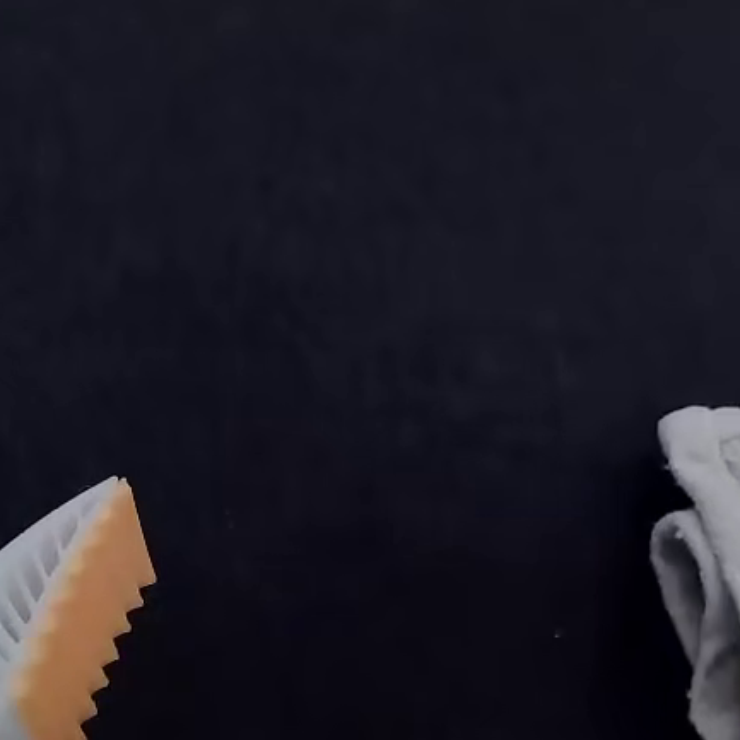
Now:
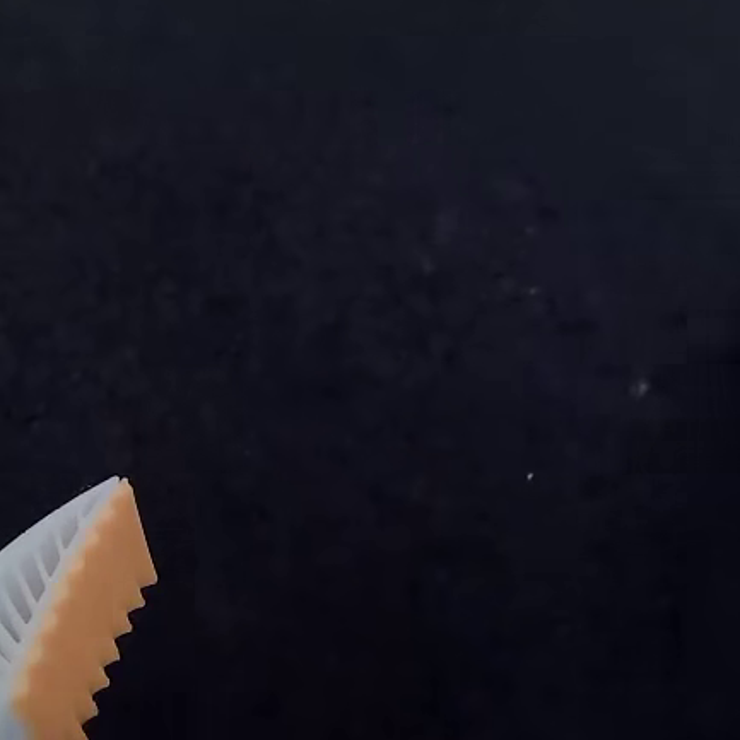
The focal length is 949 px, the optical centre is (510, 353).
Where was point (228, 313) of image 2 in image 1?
[260, 456]
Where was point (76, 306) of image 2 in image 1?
[101, 440]
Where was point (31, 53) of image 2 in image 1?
[43, 132]
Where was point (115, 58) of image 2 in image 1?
[134, 146]
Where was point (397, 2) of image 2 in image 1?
[432, 93]
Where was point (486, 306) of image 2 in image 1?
[519, 454]
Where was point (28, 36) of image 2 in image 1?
[39, 110]
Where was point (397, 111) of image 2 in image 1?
[432, 228]
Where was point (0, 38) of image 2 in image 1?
[9, 109]
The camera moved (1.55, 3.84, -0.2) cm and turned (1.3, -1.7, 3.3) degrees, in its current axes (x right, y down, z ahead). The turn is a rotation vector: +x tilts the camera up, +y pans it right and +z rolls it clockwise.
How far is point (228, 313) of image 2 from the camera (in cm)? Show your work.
Match in image 1: (260, 456)
Lens distortion: too large to triangulate
Estimated depth ≈ 19.9 cm
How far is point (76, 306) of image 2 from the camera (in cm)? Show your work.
Match in image 1: (101, 440)
Lens distortion: too large to triangulate
Estimated depth ≈ 19.0 cm
